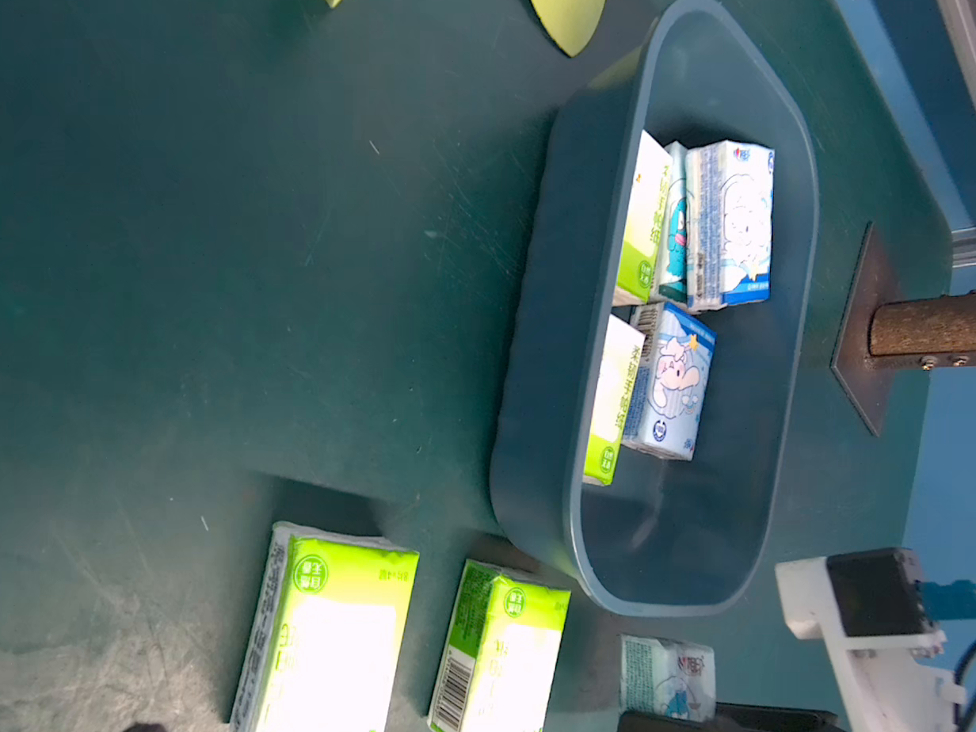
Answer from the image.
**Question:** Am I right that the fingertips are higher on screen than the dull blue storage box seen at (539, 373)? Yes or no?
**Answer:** No.

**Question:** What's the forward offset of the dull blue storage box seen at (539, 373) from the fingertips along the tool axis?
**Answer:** 141 mm.

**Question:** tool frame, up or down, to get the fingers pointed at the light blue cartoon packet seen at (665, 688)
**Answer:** Down.

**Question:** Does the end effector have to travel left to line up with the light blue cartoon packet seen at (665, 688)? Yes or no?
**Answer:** No.

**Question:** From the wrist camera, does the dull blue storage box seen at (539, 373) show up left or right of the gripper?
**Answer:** Right.

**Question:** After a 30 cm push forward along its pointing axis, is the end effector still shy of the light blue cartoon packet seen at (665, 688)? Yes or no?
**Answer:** No.

